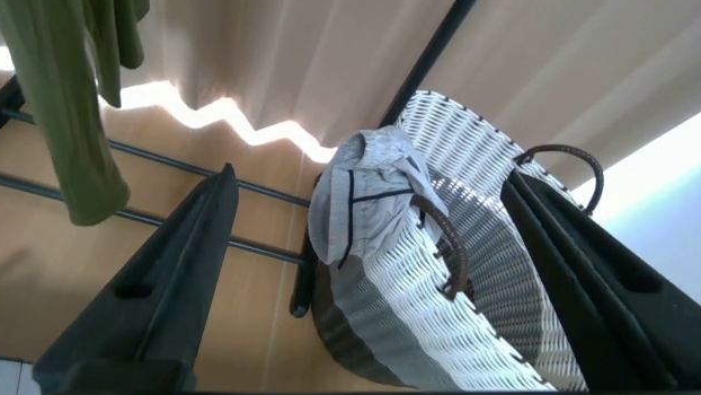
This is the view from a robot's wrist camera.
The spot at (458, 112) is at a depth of 68.0 cm.
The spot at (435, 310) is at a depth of 48.2 cm.
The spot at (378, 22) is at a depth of 78.4 cm.
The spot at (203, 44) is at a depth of 83.0 cm.
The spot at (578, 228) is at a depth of 14.0 cm.
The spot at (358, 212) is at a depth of 45.9 cm.
